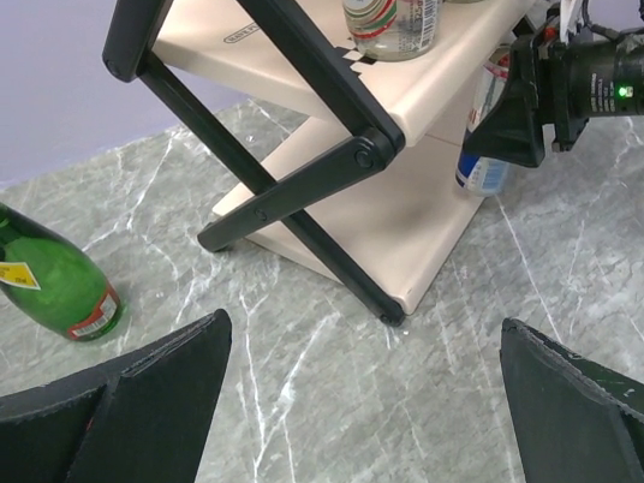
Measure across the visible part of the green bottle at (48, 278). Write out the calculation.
Real span ≈ 6.9 cm
Edge pixels: (28, 314), (70, 243)
Span in pixels = √((70 - 28)² + (314 - 243)²) = 82 px
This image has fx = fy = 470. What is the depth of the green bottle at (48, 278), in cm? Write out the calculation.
Distance from the camera = focal length · real span / span in pixels = 470 · 6.9 / 82 = 39.5 cm
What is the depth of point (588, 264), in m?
0.490
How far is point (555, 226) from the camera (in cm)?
52.3
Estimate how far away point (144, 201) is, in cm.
56.7
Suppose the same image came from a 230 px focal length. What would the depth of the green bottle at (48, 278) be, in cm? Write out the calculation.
Distance from the camera = focal length · real span / span in pixels = 230 · 6.9 / 82 = 19.4 cm
